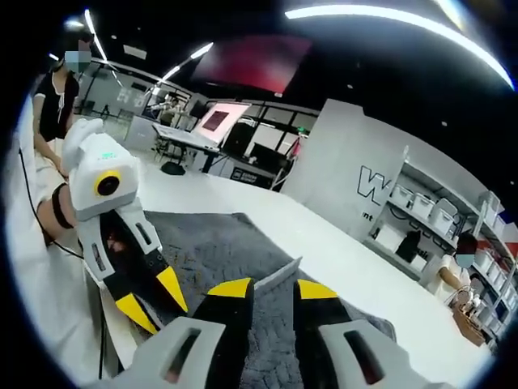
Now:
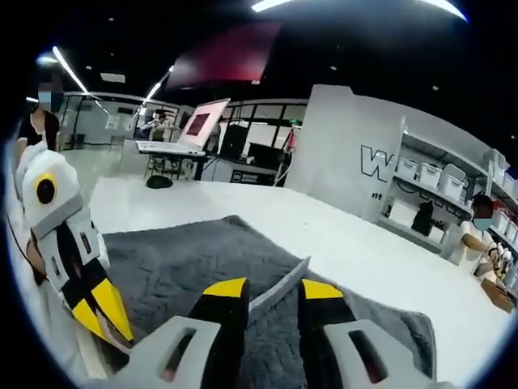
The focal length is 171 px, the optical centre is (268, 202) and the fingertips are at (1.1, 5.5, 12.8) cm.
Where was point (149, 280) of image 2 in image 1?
[177, 256]
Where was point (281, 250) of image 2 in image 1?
[278, 249]
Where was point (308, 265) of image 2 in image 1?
[299, 264]
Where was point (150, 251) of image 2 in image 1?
[174, 231]
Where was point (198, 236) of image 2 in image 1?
[213, 225]
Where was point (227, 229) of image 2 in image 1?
[235, 224]
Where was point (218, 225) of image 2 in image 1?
[228, 219]
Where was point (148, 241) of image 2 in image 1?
[171, 222]
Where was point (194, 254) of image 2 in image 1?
[210, 240]
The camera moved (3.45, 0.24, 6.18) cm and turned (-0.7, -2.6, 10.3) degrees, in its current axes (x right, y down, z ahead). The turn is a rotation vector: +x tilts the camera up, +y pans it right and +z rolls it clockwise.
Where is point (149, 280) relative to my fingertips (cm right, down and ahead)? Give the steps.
Match in image 1: (177, 256)
Lens distortion: too large to triangulate
Depth: about 14.4 cm
Right of the camera: about -13.6 cm
Down from the camera: about 8.9 cm
From the fingertips = (right, down, depth) - fingertips = (-13.6, 8.9, 14.4) - (1.1, 5.5, 12.8) = (-14.7, 3.4, 1.6) cm
Between the fingers? no
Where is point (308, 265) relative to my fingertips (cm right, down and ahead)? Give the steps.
Match in image 1: (299, 264)
Lens distortion: small
Without the rotation = (299, 264) rotated by (0.7, 2.6, -10.3) degrees = (317, 255)
Shift in y = 255 - 265 = -10 px
Pixels from centre = 255 - 202 = 53 px
Depth = (focal length * move down - pixels from centre * move ahead) / shift = (171 * 0.24 - 53 * 6.18) / (-10) = (41.04 - 327.54) / (-10) = -286.5 / (-10) = 28.6 cm
Right of the camera: about 7.2 cm
Down from the camera: about 11.3 cm
From the fingertips = (right, down, depth) - fingertips = (7.2, 11.3, 28.6) - (1.1, 5.5, 12.8) = (6.1, 5.8, 15.8) cm
Between the fingers? no
